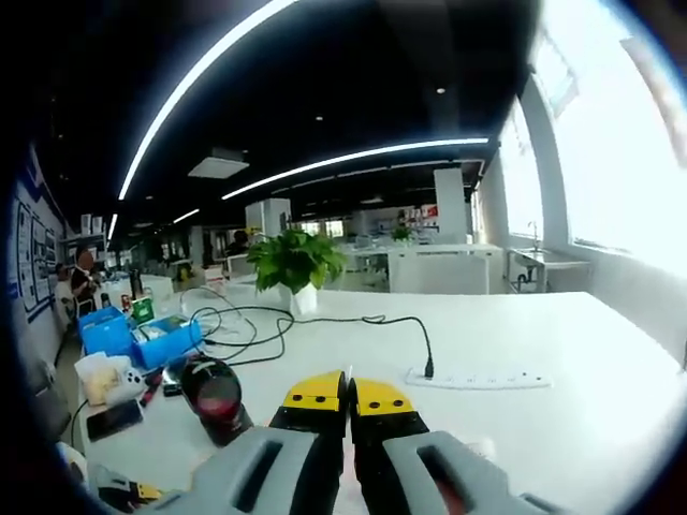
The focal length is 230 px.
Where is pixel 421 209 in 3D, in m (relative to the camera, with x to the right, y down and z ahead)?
(1.434, -1.222, 4.829)

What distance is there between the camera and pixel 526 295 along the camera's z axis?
0.722 meters

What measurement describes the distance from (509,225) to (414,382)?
3.898 m

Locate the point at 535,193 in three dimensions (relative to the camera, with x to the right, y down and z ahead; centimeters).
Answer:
(210.7, -84.1, 198.3)

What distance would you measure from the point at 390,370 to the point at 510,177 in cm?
376.5

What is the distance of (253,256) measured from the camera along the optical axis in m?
0.742

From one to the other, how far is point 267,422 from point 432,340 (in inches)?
16.63

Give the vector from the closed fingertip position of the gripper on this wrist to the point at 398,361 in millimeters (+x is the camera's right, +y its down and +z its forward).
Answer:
(80, 155, 332)

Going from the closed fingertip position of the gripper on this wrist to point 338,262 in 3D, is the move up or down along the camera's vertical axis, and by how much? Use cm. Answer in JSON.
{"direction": "up", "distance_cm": 6.4}

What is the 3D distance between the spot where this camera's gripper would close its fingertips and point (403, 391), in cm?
29.5

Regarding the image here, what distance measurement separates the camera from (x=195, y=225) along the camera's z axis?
15.104 feet

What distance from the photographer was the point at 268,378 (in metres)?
0.412

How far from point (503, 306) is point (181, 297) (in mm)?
1658

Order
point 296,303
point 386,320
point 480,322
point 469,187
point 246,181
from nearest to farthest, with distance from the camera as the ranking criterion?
1. point 480,322
2. point 386,320
3. point 296,303
4. point 246,181
5. point 469,187

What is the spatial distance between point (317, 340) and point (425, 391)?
0.335 metres

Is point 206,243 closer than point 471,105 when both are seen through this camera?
No

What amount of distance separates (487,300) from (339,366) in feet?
2.005

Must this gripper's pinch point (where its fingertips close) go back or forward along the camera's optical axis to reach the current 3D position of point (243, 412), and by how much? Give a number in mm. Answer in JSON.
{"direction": "forward", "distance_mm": 125}

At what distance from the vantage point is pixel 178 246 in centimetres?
446.7

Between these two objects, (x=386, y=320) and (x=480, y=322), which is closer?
(x=480, y=322)

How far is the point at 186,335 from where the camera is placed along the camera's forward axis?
47.7 cm

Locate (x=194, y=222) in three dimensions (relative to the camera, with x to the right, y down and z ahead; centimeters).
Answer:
(-402.8, -104.7, 454.8)

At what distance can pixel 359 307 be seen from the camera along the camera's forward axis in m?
0.846

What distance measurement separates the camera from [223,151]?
2889mm

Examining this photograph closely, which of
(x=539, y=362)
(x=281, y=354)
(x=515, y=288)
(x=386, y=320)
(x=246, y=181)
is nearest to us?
(x=539, y=362)

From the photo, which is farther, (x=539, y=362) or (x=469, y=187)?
(x=469, y=187)

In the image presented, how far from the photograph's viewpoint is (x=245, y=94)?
180.6 cm
